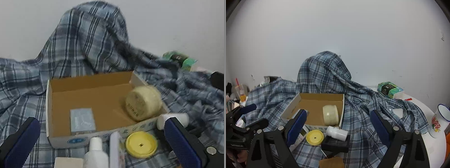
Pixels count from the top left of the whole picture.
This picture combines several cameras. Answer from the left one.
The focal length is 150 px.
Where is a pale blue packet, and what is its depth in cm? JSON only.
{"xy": [82, 119], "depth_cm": 28.4}
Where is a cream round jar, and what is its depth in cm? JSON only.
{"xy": [141, 102], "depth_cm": 28.4}
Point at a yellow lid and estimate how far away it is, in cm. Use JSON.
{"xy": [141, 144], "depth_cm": 25.0}
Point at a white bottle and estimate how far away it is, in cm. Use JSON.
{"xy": [95, 164], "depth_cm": 18.5}
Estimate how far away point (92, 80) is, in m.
0.40
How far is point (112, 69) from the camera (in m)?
0.43
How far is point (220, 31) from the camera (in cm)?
69.7
